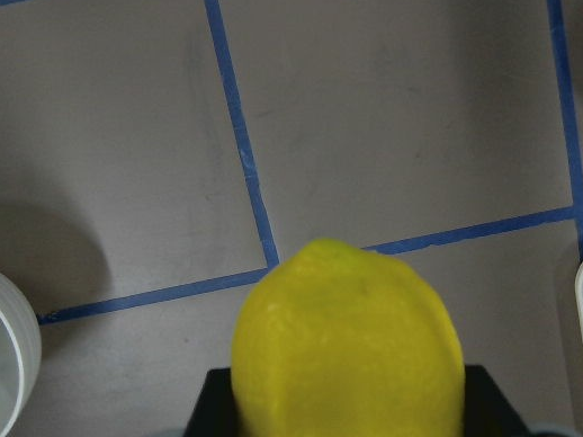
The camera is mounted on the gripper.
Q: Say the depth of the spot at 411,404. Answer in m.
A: 0.126 m
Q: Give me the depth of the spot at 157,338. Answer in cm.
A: 42.4 cm
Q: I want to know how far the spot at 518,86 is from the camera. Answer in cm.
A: 37.2 cm
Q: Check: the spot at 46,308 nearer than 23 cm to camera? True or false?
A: false
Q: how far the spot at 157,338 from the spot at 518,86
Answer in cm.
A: 33.6 cm
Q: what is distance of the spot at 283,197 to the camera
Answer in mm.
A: 396 mm
